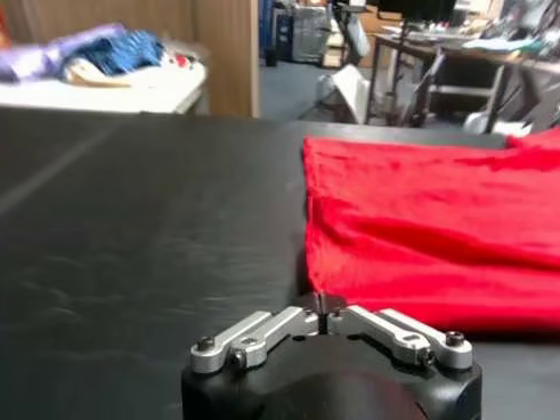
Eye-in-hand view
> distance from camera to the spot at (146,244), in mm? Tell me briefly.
289 mm from the camera.
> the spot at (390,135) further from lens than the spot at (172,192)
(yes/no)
Yes.
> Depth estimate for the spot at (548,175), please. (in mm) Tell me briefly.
The spot at (548,175) sits about 440 mm away.
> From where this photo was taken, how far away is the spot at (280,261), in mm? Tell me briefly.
Approximately 276 mm.
